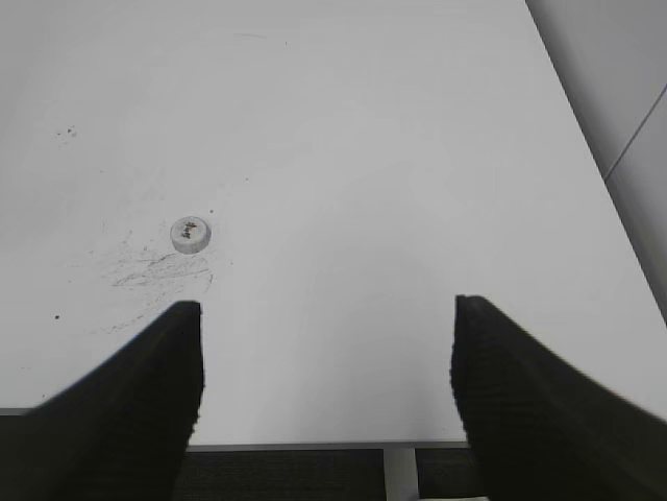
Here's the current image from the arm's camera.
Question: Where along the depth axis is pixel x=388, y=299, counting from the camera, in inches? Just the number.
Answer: 15.4

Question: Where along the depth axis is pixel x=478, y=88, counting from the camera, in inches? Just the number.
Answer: 21.3

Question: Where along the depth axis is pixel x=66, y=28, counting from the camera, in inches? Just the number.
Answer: 22.8

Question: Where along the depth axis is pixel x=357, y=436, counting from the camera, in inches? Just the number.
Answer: 13.1

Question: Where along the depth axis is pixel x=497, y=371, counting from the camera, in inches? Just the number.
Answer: 3.7

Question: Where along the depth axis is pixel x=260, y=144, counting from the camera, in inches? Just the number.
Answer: 19.0

